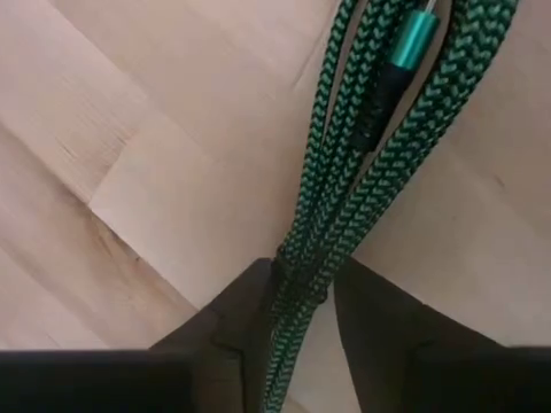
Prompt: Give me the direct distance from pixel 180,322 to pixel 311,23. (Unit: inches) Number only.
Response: 4

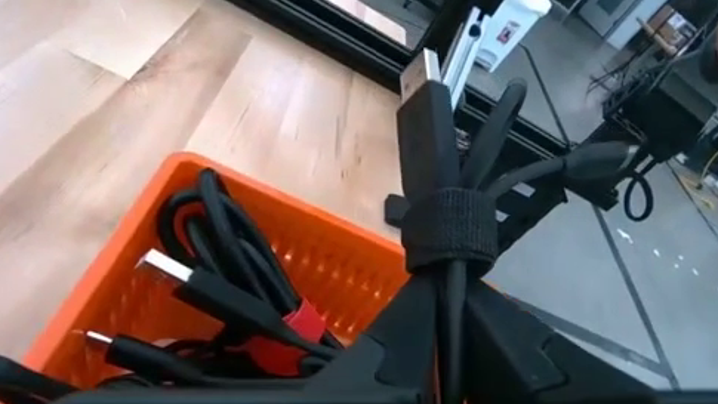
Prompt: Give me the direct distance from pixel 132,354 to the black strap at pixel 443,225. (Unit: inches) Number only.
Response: 4

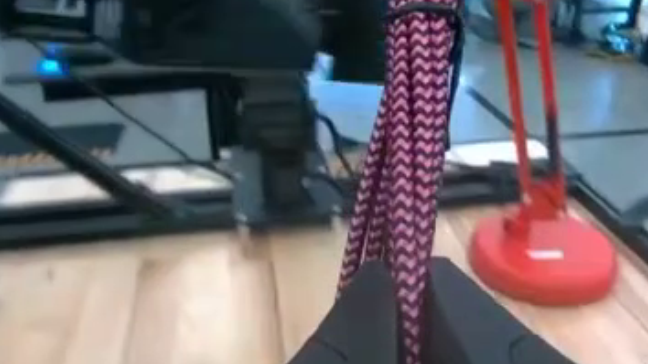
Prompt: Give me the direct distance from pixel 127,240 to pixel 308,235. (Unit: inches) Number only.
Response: 8

